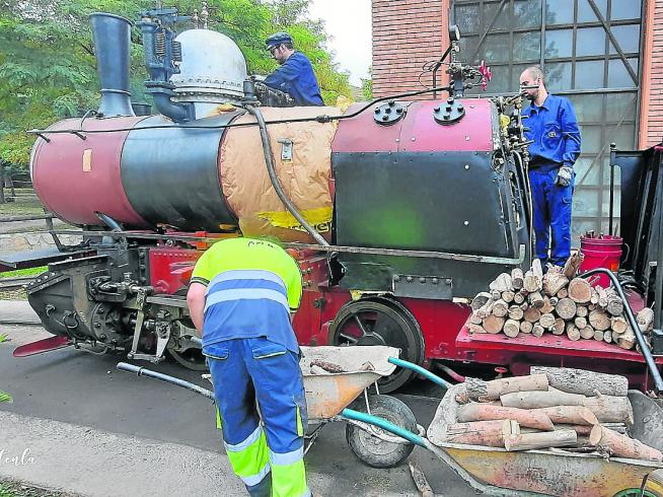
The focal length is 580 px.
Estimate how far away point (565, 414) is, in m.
2.65
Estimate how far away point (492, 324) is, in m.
3.42
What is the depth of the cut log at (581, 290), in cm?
333.1
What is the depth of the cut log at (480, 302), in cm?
369.5
